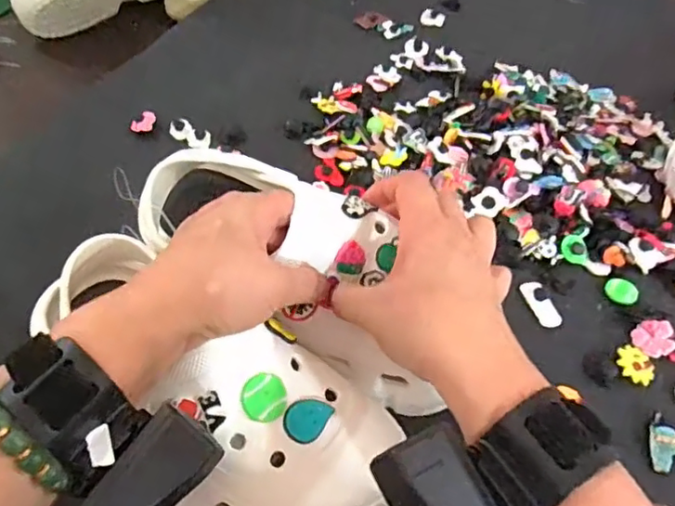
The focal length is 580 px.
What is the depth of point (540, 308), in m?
0.459
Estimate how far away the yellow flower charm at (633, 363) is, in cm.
42.6
